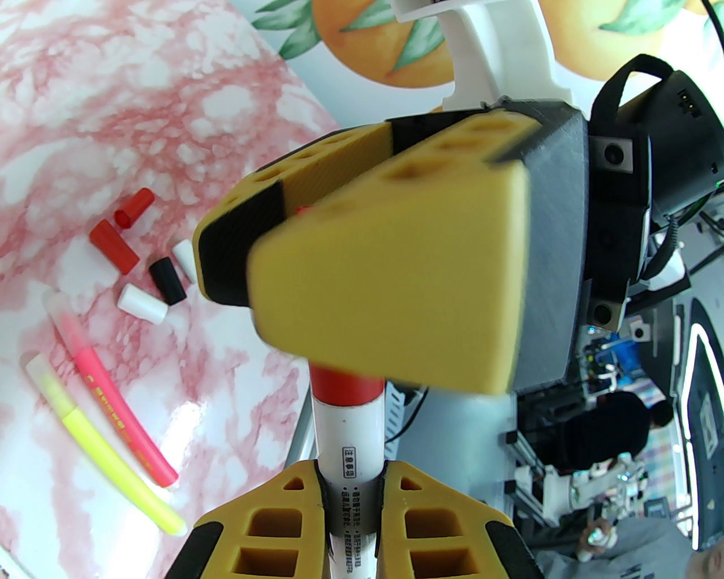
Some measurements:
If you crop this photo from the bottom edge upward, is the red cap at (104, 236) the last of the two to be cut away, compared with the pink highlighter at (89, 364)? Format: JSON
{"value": "yes"}
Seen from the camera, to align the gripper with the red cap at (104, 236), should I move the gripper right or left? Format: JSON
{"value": "left"}
